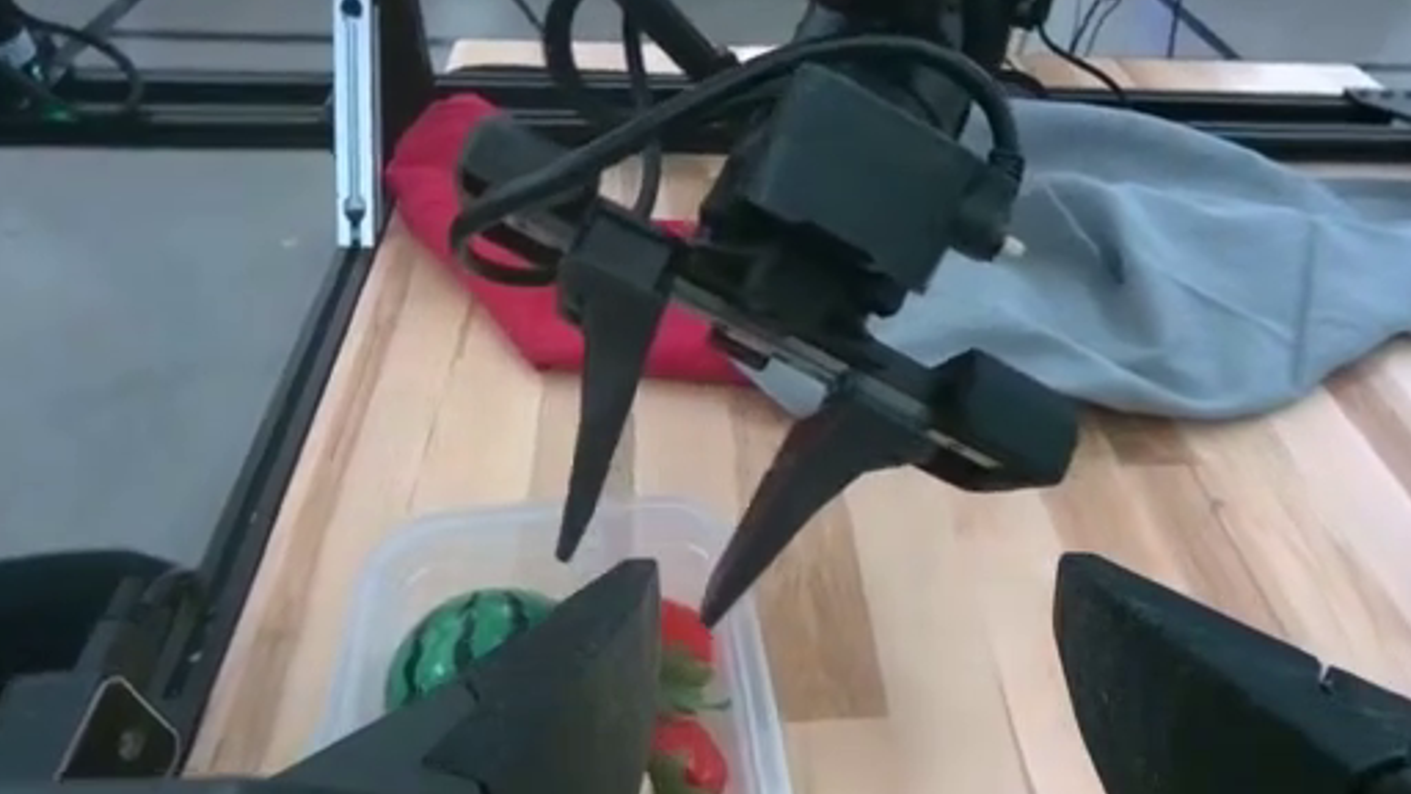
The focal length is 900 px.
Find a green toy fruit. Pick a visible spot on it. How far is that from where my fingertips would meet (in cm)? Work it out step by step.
Where the fingertips would meet: pixel (862, 589), depth: about 10.9 cm
Green toy fruit: pixel (475, 621), depth: about 25.3 cm
Ahead = object depth - fingertip depth = 25.3 - 10.9 = 14.4 cm
Right of the fingertips: about -9.6 cm
Down from the fingertips: about 3.4 cm
Straight-line distance = sqrt(ahead^2 + right^2 + down^2) = sqrt(14.4^2 + (-9.6)^2 + 3.4^2) = 17.6 cm
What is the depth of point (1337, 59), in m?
3.193
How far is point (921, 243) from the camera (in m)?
0.197
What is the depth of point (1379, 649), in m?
0.347
